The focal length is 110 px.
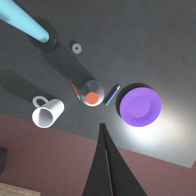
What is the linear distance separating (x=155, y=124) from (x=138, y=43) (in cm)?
33.1

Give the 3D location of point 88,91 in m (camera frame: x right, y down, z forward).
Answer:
(-0.026, -0.018, 0.278)

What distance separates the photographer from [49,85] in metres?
0.41

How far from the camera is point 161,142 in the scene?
0.49 meters

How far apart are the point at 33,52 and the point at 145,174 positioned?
64.31 inches

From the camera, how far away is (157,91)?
43.9cm

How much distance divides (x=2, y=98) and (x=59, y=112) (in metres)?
0.25

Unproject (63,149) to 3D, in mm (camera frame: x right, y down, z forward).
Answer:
(-392, 577, 1203)

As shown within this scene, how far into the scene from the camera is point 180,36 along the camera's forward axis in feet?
1.31

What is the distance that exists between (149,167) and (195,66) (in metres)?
1.30

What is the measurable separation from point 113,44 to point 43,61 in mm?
263

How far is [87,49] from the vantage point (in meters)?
0.39

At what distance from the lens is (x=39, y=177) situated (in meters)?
1.27

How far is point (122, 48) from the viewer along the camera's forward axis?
15.70 inches

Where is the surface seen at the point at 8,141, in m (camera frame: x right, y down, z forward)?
(-0.988, 0.480, 1.152)

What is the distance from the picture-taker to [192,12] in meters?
0.39

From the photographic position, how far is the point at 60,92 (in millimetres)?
421
